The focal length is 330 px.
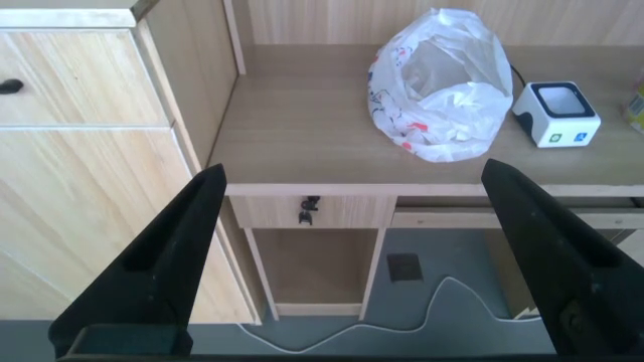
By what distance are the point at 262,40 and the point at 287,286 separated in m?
0.69

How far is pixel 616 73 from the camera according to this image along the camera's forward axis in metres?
0.76

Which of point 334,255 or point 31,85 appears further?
point 334,255

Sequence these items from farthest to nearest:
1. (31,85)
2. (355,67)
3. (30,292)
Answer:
(30,292)
(355,67)
(31,85)

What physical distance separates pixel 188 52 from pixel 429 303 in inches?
40.36

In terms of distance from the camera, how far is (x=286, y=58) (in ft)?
2.50

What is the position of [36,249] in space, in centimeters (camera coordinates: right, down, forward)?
(-57.9, 12.2, 66.0)

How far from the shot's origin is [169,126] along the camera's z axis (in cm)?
44.1

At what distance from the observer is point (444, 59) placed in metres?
0.70

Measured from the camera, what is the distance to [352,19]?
769mm

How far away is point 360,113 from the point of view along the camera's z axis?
64.2cm

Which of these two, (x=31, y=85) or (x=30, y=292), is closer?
(x=31, y=85)

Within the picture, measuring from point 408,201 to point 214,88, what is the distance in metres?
0.40

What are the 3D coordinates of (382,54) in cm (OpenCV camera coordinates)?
(10.9, -25.3, 62.5)

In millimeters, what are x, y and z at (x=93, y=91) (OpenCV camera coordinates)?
(-283, -120, 400)

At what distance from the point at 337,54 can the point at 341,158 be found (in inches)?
13.23

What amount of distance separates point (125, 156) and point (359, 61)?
1.716 feet

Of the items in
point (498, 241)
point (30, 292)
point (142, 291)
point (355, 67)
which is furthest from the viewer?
point (498, 241)

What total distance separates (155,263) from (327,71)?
2.300 ft

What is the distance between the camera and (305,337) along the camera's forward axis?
103.8 cm

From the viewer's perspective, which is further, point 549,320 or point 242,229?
point 242,229

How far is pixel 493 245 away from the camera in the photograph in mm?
1188

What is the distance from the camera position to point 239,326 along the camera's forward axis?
1041 mm
